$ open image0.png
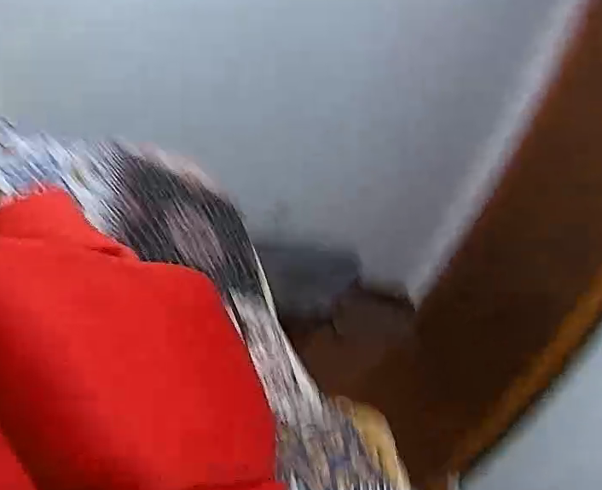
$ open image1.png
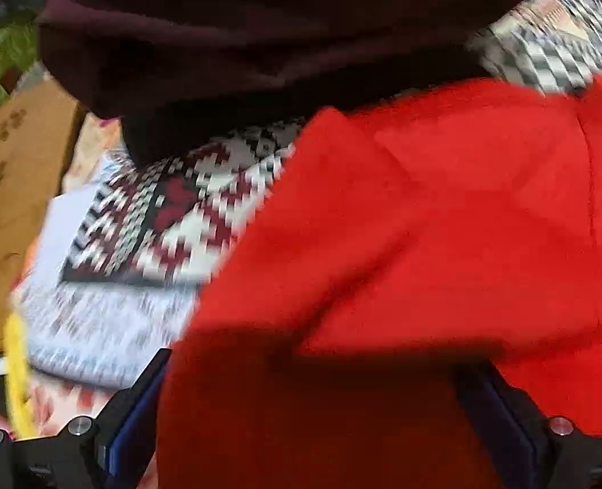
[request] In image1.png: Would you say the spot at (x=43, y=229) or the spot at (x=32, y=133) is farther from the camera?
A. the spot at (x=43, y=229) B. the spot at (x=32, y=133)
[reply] B.
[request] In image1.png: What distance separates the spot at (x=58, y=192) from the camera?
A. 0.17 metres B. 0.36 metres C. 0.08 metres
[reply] B.
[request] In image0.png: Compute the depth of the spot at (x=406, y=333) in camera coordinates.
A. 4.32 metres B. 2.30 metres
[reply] B.
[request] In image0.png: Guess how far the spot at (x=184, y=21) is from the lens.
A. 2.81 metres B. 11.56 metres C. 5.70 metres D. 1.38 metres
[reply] D.
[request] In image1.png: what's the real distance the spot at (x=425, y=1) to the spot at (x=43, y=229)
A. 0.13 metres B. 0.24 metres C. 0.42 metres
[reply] B.
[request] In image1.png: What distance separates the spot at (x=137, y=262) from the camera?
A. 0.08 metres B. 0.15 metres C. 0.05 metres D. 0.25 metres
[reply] B.
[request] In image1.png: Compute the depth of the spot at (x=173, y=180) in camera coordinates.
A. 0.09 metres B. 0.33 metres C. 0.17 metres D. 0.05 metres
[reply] C.
